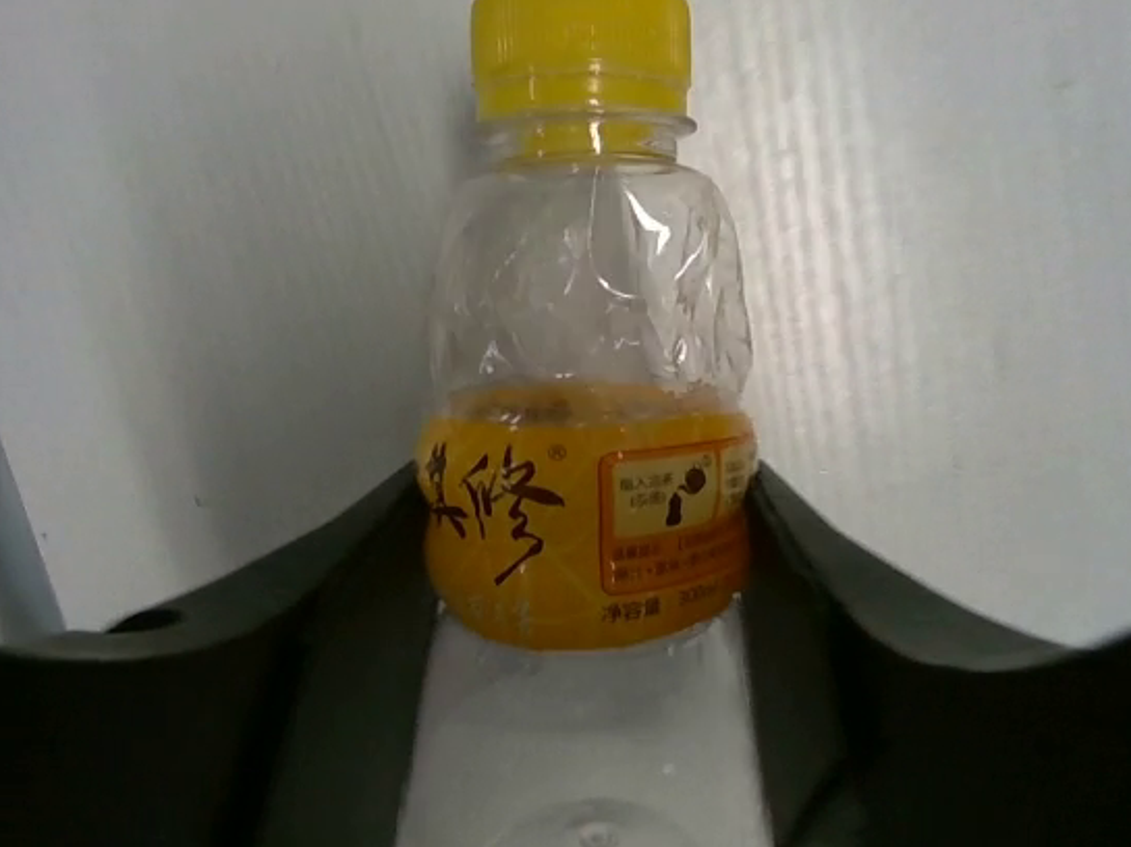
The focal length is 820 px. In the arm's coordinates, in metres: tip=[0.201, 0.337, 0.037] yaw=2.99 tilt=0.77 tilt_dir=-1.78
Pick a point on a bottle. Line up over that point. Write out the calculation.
Bottle: pixel (584, 457)
Where the gripper would land: (595, 476)
Error right in the picture ≈ -0.002 m
Error up in the picture ≈ 0.011 m
Picture right, in the arm's axes = (cos(yaw), sin(yaw)) = (cos(2.99), sin(2.99)) = (-0.989, 0.151)
Picture up, in the arm's axes = (-sin(yaw), cos(yaw)) = (-0.151, -0.989)
Move = error right × picture right + error up × picture up = -0.002 × (-0.989, 0.151) + 0.011 × (-0.151, -0.989) = (0.000, -0.011) m
Target = tip + move = (0.201, 0.337) + (0.000, -0.011) = (0.201, 0.326) m
Distance to move = √(0.000² + (-0.011)²) = 0.011 m
Already lined up (within 0.02 m)? 0.011 < 0.02, so yes
